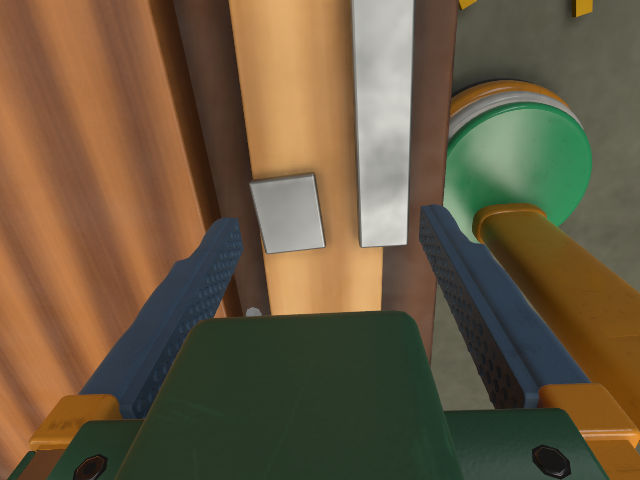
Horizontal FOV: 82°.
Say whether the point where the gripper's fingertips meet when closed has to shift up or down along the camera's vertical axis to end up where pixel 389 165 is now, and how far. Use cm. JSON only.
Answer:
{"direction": "up", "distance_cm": 3.5}

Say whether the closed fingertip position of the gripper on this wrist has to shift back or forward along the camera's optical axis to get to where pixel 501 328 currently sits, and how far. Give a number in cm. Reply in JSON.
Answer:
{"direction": "back", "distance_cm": 7.8}

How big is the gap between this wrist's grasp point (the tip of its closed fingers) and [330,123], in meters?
0.070

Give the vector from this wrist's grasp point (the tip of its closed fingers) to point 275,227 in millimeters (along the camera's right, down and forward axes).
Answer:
(-32, -2, 61)

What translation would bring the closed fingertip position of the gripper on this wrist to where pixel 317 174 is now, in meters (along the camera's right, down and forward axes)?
(-0.005, -0.033, 0.051)

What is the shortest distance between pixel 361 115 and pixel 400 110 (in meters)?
0.020

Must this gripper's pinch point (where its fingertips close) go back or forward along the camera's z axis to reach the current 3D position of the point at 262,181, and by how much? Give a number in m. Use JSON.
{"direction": "forward", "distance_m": 0.048}

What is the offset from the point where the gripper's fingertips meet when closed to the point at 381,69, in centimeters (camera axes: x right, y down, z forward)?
(2.6, -7.8, 1.3)

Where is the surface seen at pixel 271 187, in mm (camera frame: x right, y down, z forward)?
(-29, -31, 217)

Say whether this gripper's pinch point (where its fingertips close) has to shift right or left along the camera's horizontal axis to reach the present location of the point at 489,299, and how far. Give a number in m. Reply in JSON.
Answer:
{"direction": "right", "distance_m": 0.042}

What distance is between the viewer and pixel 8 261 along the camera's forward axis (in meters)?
0.246

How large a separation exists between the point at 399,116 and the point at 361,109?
0.020 meters

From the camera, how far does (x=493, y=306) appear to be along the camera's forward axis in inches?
3.83

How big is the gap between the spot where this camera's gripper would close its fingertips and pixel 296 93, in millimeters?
81

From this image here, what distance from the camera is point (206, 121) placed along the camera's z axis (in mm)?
234

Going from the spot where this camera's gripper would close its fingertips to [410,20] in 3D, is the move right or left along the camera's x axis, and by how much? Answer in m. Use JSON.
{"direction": "right", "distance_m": 0.038}

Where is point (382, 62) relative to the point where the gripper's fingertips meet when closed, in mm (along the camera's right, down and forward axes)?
(26, -81, 11)

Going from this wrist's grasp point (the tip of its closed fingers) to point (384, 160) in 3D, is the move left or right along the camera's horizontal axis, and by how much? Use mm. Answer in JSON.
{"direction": "right", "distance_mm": 31}

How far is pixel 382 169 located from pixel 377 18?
72 mm

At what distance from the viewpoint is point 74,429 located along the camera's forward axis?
71 mm
